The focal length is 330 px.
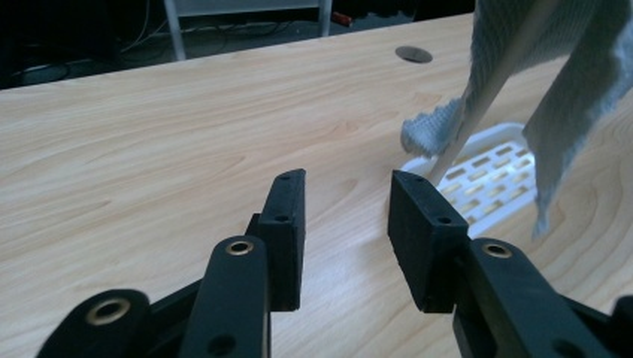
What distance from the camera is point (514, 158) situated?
0.272 metres

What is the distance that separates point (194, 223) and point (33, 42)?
1716 mm

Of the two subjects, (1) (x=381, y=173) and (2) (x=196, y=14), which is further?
(2) (x=196, y=14)

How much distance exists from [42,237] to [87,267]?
0.128 feet

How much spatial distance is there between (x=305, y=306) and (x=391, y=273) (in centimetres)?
5.8

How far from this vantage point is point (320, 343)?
17.0 centimetres

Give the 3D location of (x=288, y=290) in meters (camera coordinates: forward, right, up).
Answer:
(0.080, -0.007, -0.027)

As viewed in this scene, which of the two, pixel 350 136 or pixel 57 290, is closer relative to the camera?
pixel 57 290

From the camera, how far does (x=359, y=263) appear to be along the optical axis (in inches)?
8.07

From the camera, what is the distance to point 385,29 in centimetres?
47.7

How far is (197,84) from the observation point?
12.92 inches

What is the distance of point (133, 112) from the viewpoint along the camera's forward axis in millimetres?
287

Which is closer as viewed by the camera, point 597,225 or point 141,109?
point 597,225

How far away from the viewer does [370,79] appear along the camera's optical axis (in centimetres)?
36.6

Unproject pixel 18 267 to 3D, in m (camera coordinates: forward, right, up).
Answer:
(0.182, -0.169, -0.050)

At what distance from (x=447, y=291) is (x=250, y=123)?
0.808ft

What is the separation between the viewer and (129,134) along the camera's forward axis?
10.50 inches
